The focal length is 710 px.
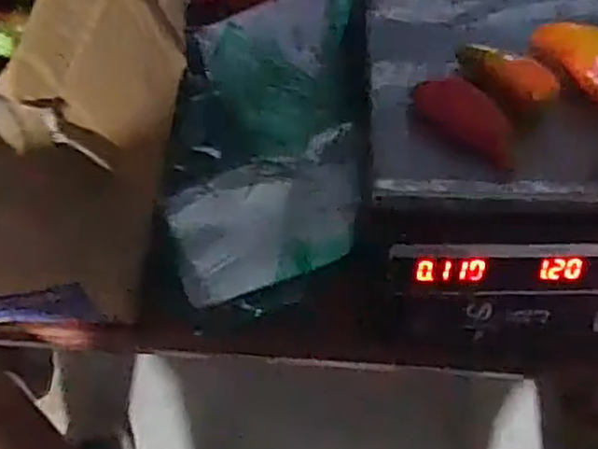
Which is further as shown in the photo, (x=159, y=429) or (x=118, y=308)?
(x=159, y=429)

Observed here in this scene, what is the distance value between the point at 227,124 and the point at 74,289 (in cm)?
23.2

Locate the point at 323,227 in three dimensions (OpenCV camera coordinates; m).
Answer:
(0.021, 0.003, 0.606)

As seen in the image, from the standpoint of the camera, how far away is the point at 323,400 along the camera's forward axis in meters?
0.94

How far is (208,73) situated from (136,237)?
19.9 cm

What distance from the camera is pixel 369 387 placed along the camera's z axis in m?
0.95

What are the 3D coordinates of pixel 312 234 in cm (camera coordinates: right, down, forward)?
(1.1, 0.9, 60.4)

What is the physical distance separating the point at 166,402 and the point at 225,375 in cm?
9.6

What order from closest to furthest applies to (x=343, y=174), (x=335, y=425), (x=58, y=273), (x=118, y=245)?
(x=58, y=273) < (x=118, y=245) < (x=343, y=174) < (x=335, y=425)

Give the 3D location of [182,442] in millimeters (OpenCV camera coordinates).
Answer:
(-156, 294, 945)

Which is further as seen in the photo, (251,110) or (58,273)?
(251,110)

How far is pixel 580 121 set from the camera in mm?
554

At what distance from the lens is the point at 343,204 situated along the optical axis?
61.0cm

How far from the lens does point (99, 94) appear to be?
368 millimetres

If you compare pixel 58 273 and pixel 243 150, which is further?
pixel 243 150

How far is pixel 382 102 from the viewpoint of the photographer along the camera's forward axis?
0.53m

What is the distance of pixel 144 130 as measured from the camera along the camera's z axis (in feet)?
1.38

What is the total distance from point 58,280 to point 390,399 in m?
0.59

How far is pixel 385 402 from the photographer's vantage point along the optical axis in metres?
0.95

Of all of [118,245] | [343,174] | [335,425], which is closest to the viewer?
[118,245]

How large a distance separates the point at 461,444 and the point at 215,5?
63.1cm

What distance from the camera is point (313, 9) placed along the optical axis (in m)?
0.69

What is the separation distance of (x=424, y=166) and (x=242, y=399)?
0.51m
